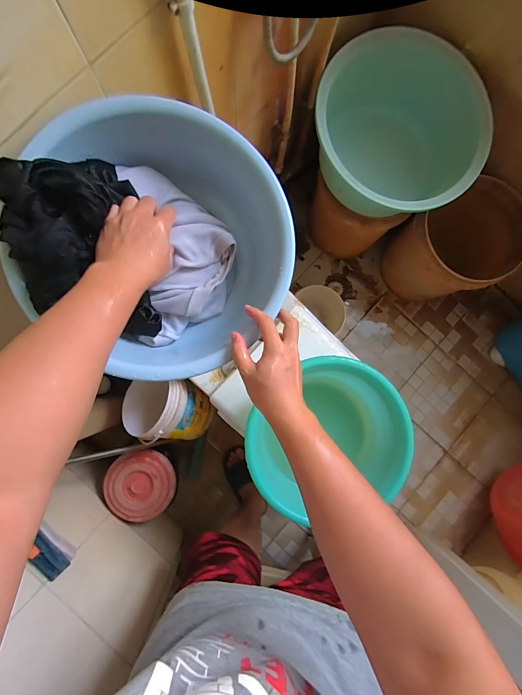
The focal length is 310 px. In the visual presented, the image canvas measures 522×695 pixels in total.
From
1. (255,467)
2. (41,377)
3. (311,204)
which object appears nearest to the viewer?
(41,377)

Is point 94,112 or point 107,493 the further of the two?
point 107,493

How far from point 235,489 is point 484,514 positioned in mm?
968

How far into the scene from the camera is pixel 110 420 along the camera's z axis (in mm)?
953

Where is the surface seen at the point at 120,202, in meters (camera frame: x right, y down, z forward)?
(-0.180, -0.187, 0.395)

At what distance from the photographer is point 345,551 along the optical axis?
0.940ft

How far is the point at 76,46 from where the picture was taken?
35.3cm

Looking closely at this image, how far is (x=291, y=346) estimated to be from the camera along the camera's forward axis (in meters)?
0.399

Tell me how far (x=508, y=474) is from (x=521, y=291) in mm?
708

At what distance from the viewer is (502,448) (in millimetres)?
1239

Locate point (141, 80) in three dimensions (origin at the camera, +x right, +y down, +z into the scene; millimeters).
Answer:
(-175, -394, 453)

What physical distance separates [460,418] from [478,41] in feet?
3.842

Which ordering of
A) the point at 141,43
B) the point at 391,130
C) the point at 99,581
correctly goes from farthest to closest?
the point at 391,130, the point at 99,581, the point at 141,43

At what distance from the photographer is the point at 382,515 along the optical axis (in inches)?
11.70

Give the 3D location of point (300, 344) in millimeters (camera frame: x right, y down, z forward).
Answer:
(106, -8, 822)

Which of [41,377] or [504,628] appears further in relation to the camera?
[504,628]

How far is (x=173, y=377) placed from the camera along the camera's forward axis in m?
0.401

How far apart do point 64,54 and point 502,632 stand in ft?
4.166

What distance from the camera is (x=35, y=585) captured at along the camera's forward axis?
0.619 meters

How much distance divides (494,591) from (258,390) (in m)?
0.942

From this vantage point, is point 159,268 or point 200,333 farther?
point 200,333

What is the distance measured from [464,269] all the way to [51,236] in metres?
1.341

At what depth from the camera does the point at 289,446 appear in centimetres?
34.8
